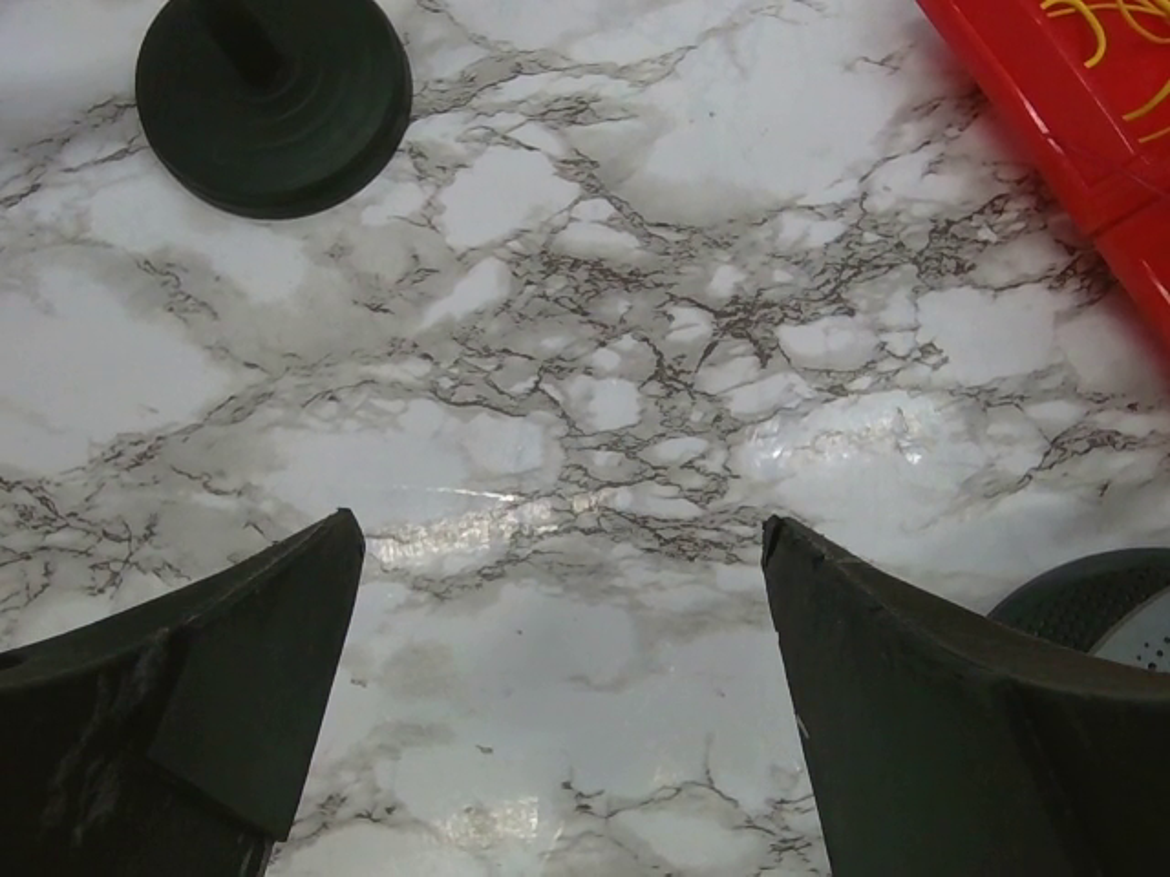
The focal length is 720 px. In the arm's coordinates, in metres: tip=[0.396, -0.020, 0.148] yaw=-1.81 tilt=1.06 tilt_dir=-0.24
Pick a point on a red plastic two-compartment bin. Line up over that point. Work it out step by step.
Red plastic two-compartment bin: at (1103, 159)
Where the gripper would land: (569, 558)
Gap right in the image ≈ 0.198 m
Gap up in the image ≈ 0.144 m
Image right, in the arm's axes = (cos(yaw), sin(yaw)) = (cos(-1.81), sin(-1.81)) = (-0.237, -0.972)
Image up, in the arm's axes = (-sin(yaw), cos(yaw)) = (0.972, -0.237)
Move = gap right × image right + gap up × image up = 0.198 × (-0.237, -0.972) + 0.144 × (0.972, -0.237) = (0.093, -0.227) m
Goal = tip + move = (0.396, -0.020) + (0.093, -0.227) = (0.489, -0.247) m
Distance to move = √(0.093² + (-0.227)²) = 0.245 m
Lined up to begin with (within 0.02 m)? 0.245 ≥ 0.02, so no
